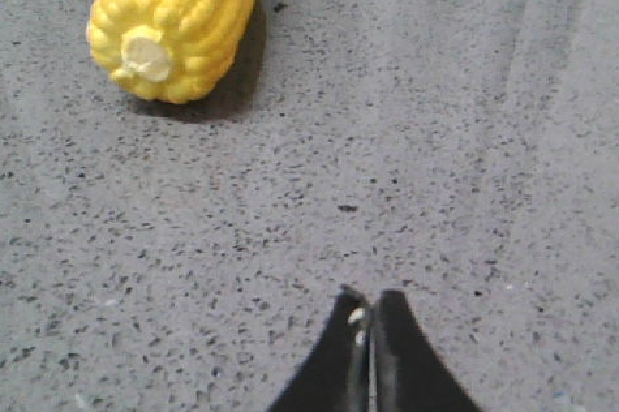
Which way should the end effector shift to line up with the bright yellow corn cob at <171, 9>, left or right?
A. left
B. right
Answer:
A
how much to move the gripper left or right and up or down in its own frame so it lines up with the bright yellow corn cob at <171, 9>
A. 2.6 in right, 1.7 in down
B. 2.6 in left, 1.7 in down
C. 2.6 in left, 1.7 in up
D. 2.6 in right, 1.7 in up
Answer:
C
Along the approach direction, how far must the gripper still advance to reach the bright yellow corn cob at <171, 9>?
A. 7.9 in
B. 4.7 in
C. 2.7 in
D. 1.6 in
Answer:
B
